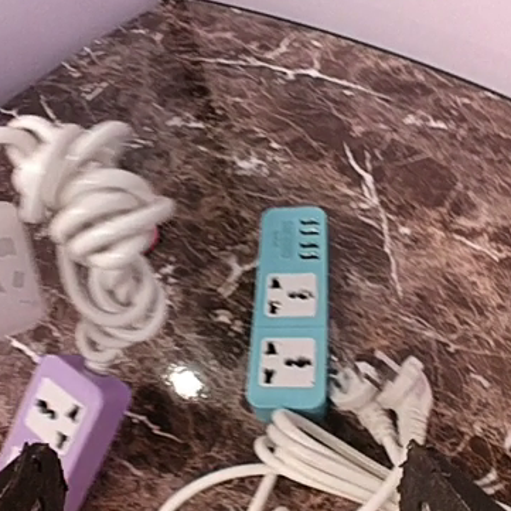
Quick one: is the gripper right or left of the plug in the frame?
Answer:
Right.
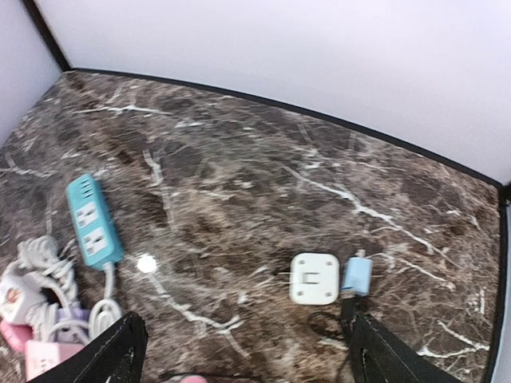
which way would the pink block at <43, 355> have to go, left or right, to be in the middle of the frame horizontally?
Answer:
Right.
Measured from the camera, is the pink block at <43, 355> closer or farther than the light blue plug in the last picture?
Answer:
Closer.
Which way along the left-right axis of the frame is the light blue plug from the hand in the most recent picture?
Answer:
Left.
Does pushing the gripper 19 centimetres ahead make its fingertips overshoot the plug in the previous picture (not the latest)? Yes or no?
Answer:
Yes.
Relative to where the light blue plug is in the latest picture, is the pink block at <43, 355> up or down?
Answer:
Down.
